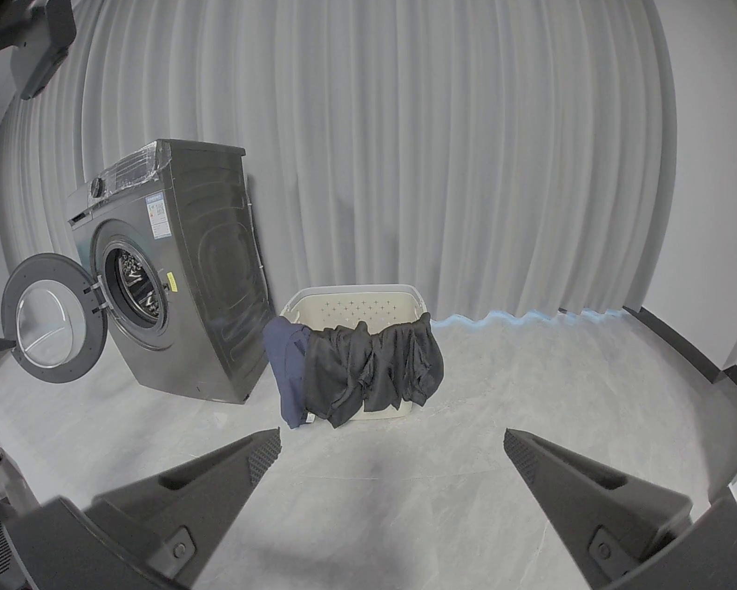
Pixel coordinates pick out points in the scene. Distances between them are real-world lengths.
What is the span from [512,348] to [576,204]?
76.0 cm

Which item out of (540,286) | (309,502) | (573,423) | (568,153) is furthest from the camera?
(540,286)

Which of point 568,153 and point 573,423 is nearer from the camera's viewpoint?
point 573,423

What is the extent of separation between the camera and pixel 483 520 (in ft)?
1.273

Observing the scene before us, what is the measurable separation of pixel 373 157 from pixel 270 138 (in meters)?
0.452

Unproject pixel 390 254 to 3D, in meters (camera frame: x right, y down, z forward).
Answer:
(0.097, -0.179, 1.064)

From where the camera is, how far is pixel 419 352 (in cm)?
52.5

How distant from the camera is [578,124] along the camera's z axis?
2.385 ft

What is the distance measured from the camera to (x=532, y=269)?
1011 mm

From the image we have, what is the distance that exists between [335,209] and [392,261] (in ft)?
1.121

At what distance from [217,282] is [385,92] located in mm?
921

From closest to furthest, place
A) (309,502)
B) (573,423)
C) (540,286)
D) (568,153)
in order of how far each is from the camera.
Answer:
(309,502) < (573,423) < (568,153) < (540,286)

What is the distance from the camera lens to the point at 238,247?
0.793 metres

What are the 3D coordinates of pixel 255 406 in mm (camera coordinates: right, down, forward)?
(-408, 388, 773)

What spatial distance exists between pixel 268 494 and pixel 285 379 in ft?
1.068

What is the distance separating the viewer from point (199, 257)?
0.604 metres

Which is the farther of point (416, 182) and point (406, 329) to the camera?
point (416, 182)

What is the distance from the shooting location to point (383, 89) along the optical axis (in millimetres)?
794

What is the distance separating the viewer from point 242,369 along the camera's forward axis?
787 mm

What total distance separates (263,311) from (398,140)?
0.862 meters

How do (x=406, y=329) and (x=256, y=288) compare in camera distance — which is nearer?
(x=406, y=329)

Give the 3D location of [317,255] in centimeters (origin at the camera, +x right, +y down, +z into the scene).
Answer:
(-23.1, -18.0, 109.5)

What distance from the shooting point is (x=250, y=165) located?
0.900 metres
